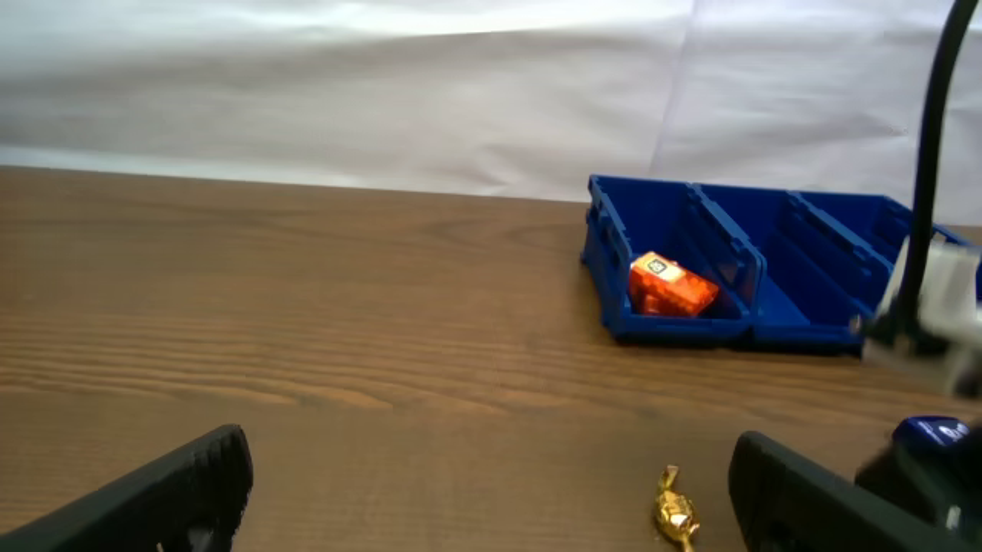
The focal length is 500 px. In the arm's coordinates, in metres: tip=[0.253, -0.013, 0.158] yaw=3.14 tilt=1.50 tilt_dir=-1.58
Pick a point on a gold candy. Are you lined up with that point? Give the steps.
Gold candy: at (677, 520)
Going straight down, the gripper lands: below the picture
Offset right in the picture ~ 0.109 m
Offset up in the picture ~ 0.098 m
Picture right, in the arm's axes = (cos(yaw), sin(yaw)) = (cos(3.14), sin(3.14)) = (-1.000, 0.002)
Picture up, in the arm's axes = (-sin(yaw), cos(yaw)) = (-0.002, -1.000)
Move = offset right * picture right + offset up * picture up = 0.109 * (-1.000, 0.002) + 0.098 * (-0.002, -1.000) = (-0.109, -0.098) m
Goal = tip + move = (0.253, -0.013) + (-0.109, -0.098) = (0.144, -0.111) m
Length of the move = sqrt((-0.109)**2 + (-0.098)**2) = 0.147 m
Lined up (within 0.02 m)? 0.147 >= 0.02, so no
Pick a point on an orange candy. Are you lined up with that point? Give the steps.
Orange candy: at (669, 292)
Going straight down, the gripper lands: below the picture
Offset right in the picture ~ 0.138 m
Offset up in the picture ~ 0.266 m
Picture right, in the arm's axes = (cos(yaw), sin(yaw)) = (cos(3.14), sin(3.14)) = (-1.000, 0.002)
Picture up, in the arm's axes = (-sin(yaw), cos(yaw)) = (-0.002, -1.000)
Move = offset right * picture right + offset up * picture up = 0.138 * (-1.000, 0.002) + 0.266 * (-0.002, -1.000) = (-0.139, -0.266) m
Goal = tip + move = (0.253, -0.013) + (-0.139, -0.266) = (0.114, -0.279) m
Length of the move = sqrt((-0.139)**2 + (-0.266)**2) = 0.300 m
Lined up (within 0.02 m)? 0.300 >= 0.02, so no
